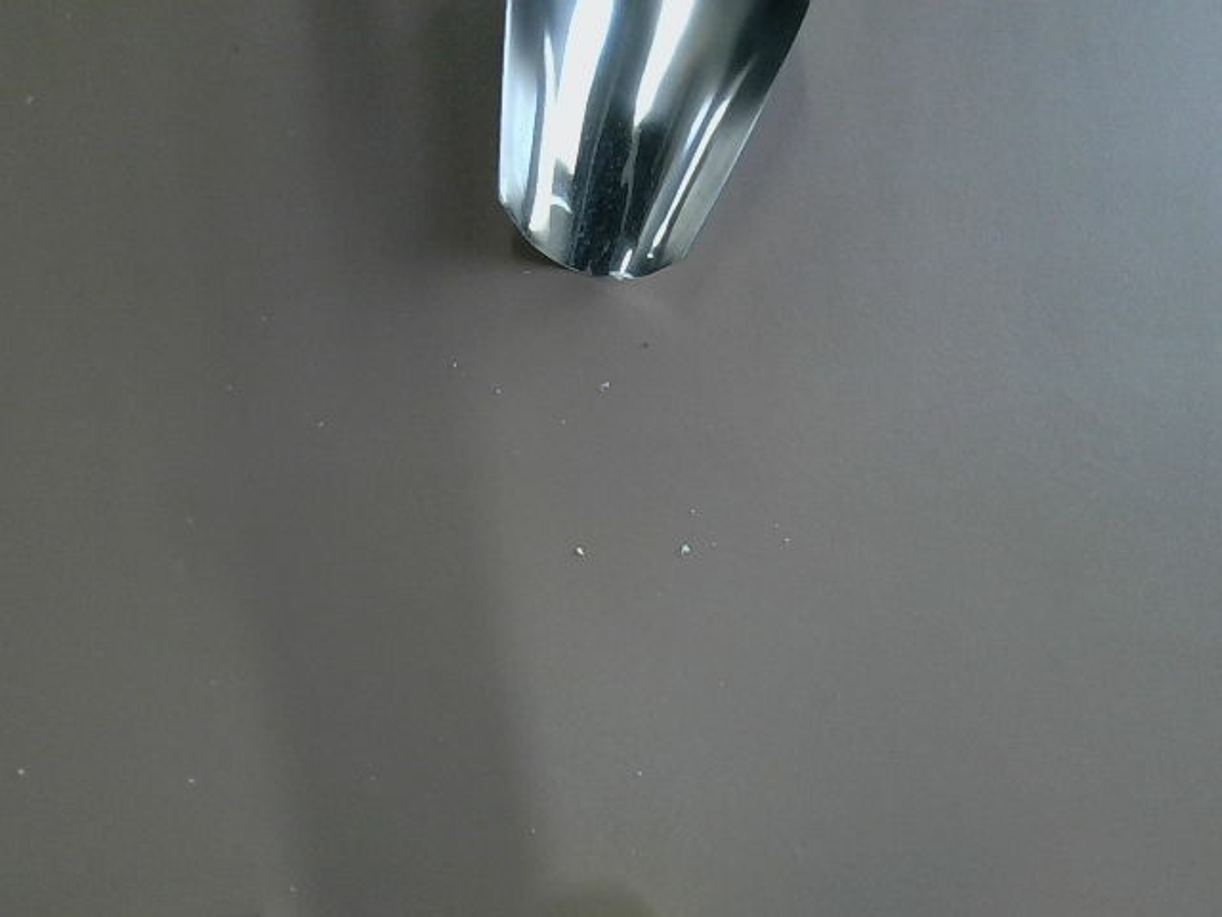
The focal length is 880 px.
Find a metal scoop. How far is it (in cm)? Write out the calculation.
Location: (631, 134)
Endpoints: (499, 139), (747, 139)
Apparent size = 747 - 499 = 248 px
Actual size: about 8.4 cm
Depth = focal length * actual size / apparent size = 880 * 8.4 / 248 = 29.8 cm
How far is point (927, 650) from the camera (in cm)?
33.0
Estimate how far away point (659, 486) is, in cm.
32.7
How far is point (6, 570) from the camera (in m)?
0.329
